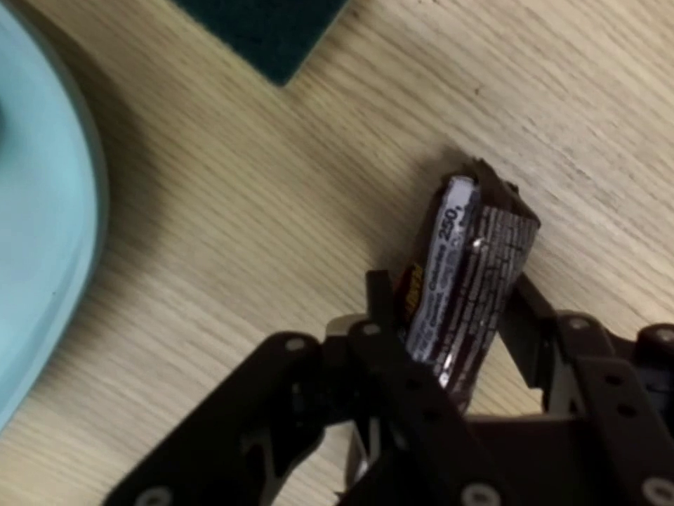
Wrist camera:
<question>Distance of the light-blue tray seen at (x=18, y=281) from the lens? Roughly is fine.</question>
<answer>Close to 18 centimeters.</answer>
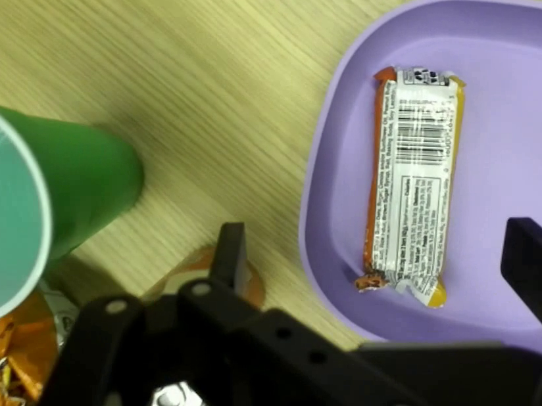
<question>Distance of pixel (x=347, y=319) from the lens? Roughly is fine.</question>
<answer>Close to 26 centimeters.</answer>
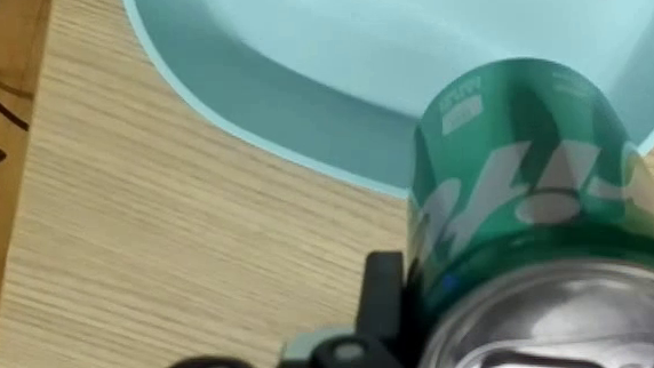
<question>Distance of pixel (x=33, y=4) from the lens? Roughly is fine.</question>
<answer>Close to 109 centimeters.</answer>
